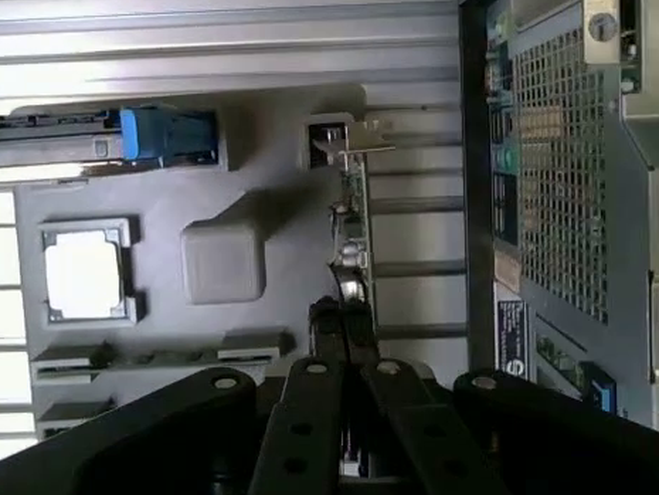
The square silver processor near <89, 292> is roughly 4.6 centimetres across.
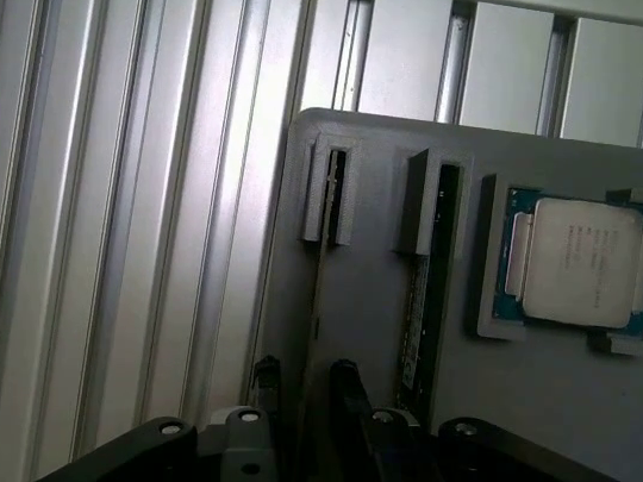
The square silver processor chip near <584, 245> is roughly 3.9 centimetres across.
